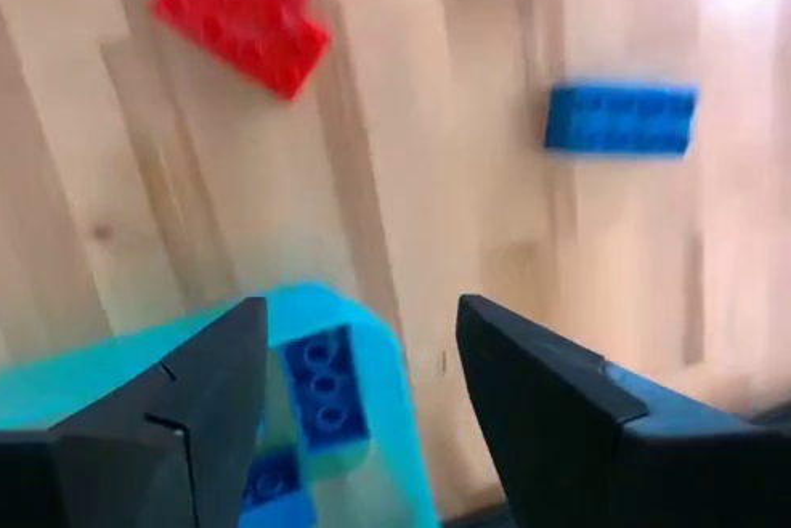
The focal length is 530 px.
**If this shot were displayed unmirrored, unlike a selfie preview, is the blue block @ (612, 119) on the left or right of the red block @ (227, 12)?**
right

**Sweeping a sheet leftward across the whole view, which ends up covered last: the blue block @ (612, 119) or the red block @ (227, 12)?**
the red block

